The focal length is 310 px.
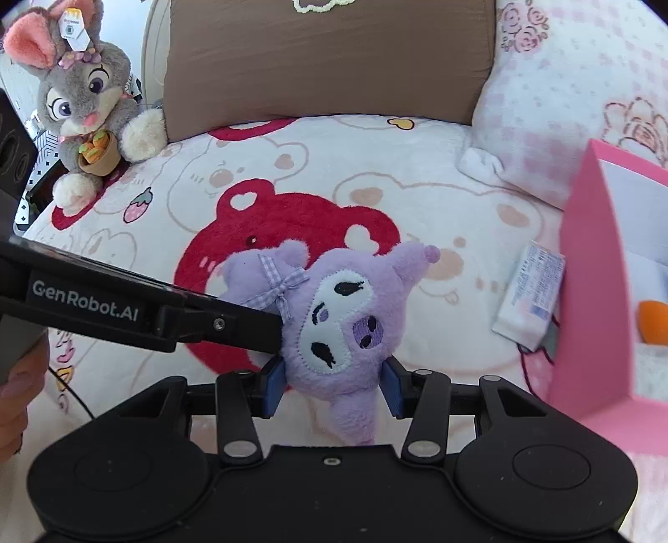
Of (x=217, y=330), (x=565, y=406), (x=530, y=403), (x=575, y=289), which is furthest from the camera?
(x=575, y=289)

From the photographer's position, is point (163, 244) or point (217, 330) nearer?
point (217, 330)

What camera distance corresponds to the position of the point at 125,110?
411mm

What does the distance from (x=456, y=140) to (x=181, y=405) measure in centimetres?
36.5

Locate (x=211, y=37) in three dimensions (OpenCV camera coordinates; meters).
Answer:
(-0.190, -0.403, 0.348)

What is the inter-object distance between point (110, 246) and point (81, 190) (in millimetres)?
200

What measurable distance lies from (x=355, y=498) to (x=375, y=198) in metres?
0.277

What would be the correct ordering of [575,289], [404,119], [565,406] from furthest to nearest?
[404,119], [575,289], [565,406]

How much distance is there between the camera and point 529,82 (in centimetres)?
20.3

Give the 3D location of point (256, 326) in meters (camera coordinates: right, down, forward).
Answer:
(-0.027, 0.013, 0.114)

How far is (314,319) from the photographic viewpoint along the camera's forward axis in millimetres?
117

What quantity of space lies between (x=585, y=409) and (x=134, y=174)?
0.655 meters

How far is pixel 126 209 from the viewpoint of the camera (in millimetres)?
407

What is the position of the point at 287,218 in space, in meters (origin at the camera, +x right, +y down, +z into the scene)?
(-0.043, -0.073, 0.304)

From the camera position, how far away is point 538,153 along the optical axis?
0.218m

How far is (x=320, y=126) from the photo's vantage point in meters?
0.378

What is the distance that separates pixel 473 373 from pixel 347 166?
0.244m

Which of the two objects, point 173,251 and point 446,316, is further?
point 173,251

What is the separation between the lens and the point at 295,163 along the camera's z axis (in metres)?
0.348

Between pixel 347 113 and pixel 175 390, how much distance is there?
1.345ft

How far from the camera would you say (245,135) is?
1.368 ft

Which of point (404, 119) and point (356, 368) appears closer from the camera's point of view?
point (356, 368)

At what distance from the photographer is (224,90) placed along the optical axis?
0.392 m
